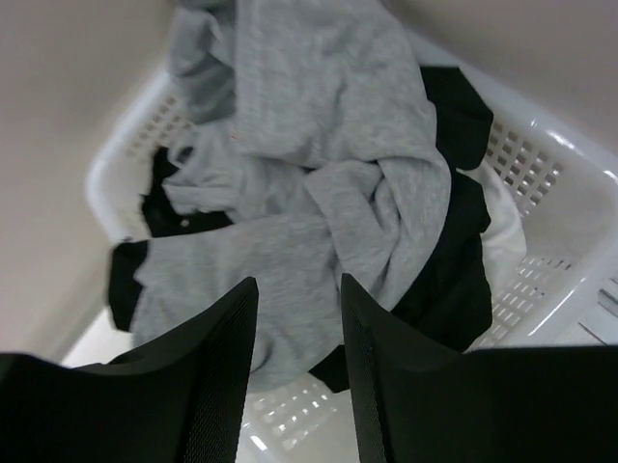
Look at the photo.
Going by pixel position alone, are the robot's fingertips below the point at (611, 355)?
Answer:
No.
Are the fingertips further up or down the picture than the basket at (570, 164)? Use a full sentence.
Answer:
In the picture, the fingertips appear further down.
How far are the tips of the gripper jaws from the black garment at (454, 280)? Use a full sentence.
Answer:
The Euclidean distance from the gripper fingertips to the black garment at (454, 280) is 13 cm.
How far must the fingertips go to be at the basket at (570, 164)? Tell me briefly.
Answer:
Distance from the fingertips to the basket at (570, 164): 16 cm.
